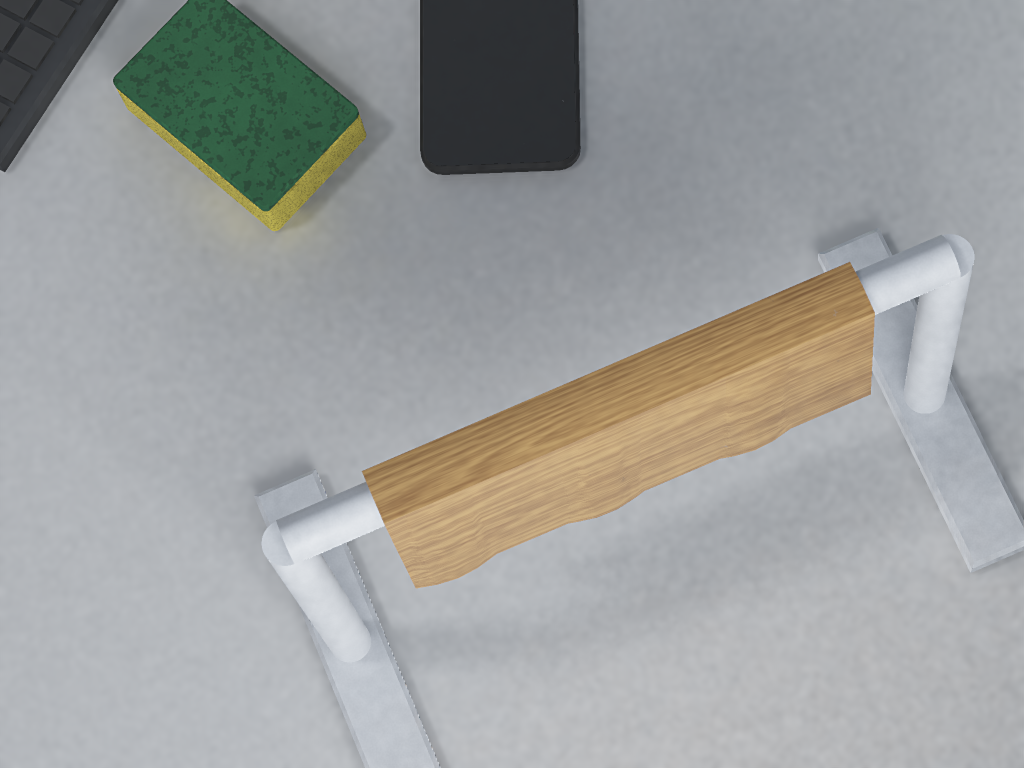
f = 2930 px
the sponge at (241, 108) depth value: 1.34 m
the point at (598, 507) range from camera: 1.18 m
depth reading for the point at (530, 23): 1.37 m
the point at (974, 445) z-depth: 1.29 m
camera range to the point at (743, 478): 1.31 m
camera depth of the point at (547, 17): 1.37 m
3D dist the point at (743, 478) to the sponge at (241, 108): 0.29 m
